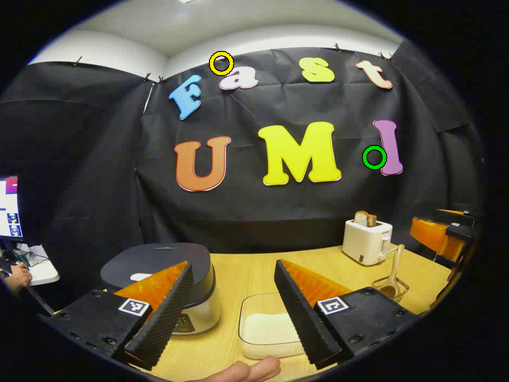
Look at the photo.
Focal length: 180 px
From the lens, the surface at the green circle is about 58.0 centimetres away.
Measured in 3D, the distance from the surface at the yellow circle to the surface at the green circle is 106.4 centimetres.
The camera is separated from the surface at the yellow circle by 78.7 centimetres.
